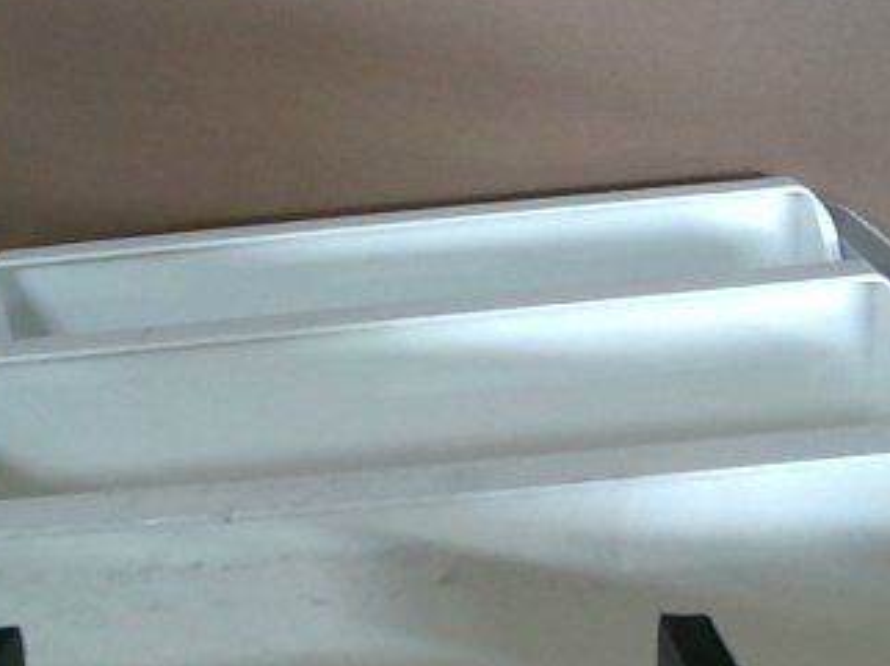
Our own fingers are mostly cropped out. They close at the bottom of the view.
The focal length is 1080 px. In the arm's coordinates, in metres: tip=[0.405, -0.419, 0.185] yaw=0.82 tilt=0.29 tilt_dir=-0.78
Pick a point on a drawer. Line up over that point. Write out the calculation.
Drawer: pixel (382, 625)
Where the gripper would land: (361, 485)
Offset right in the picture ~ 0.004 m
Offset up in the picture ~ -0.026 m
Picture right, in the arm's axes = (cos(yaw), sin(yaw)) = (cos(0.82), sin(0.82)) = (0.682, 0.731)
Picture up, in the arm's axes = (-sin(yaw), cos(yaw)) = (-0.731, 0.682)
Move = offset right * picture right + offset up * picture up = 0.004 * (0.682, 0.731) + (-0.026) * (-0.731, 0.682) = (0.022, -0.015) m
Target = tip + move = (0.405, -0.419) + (0.022, -0.015) = (0.427, -0.434) m
Distance to move = sqrt(0.022**2 + (-0.015)**2) = 0.027 m
Lined up already (within 0.02 m)? 0.027 >= 0.02, so no
